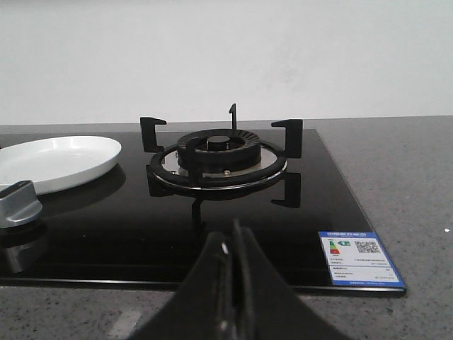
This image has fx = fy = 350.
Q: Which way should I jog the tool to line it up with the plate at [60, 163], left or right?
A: left
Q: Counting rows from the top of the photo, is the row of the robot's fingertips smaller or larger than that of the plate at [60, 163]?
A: larger
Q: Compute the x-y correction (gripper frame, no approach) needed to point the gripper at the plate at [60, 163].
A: left by 0.23m / down by 0.10m
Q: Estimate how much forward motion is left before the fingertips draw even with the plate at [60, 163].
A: around 0.35m
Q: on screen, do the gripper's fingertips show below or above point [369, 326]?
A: above
